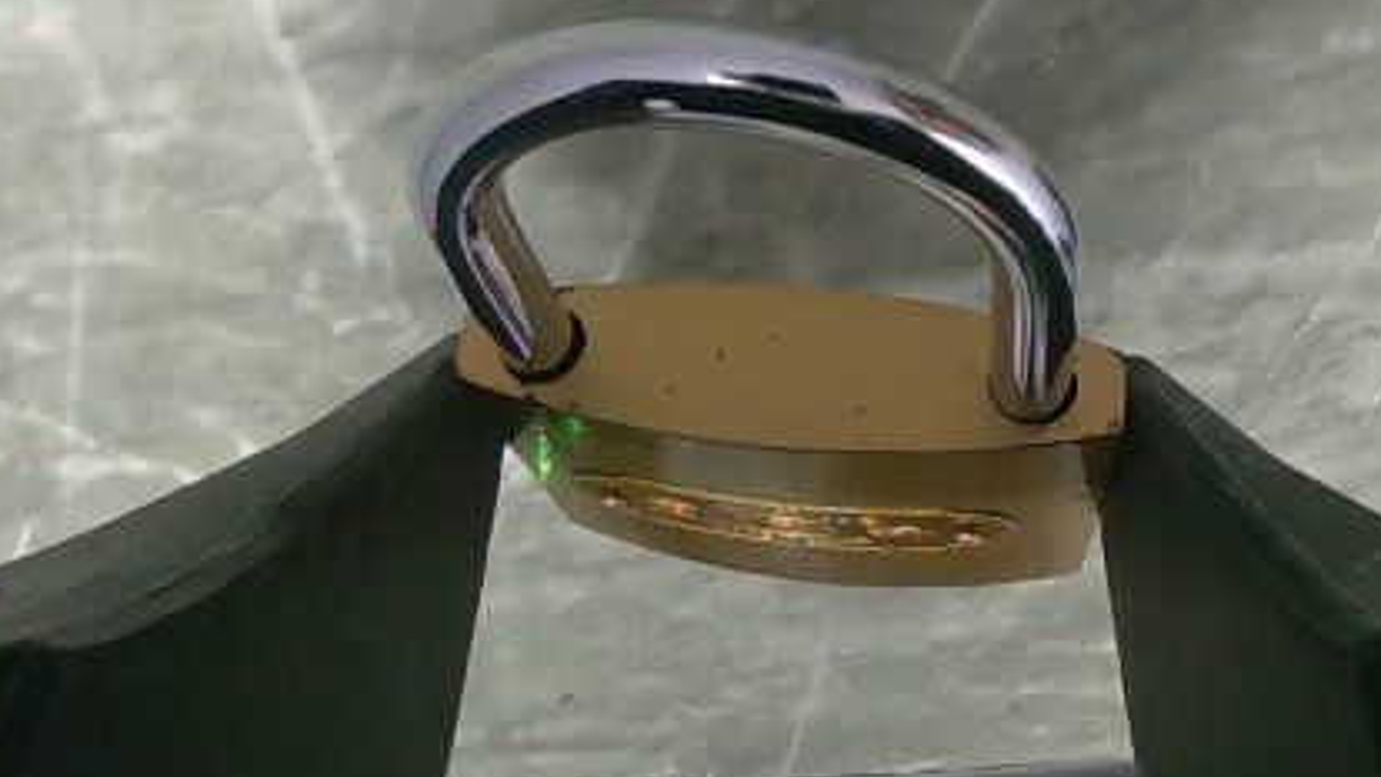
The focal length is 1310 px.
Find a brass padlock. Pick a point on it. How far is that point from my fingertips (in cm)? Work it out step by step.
Where the fingertips would meet: at (810, 377), depth ~ 14.9 cm
Brass padlock: at (855, 438), depth ~ 12.5 cm
Ahead = object depth - fingertip depth = 12.5 - 14.9 = -2.4 cm
Right of the fingertips ~ 0.5 cm
Down from the fingertips ~ 0.3 cm
Distance = sqrt(ahead**2 + right**2 + down**2) = sqrt((-2.4)**2 + 0.5**2 + 0.3**2) = 2.5 cm
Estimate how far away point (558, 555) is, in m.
0.23
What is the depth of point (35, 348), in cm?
17.9
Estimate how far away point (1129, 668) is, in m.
0.13
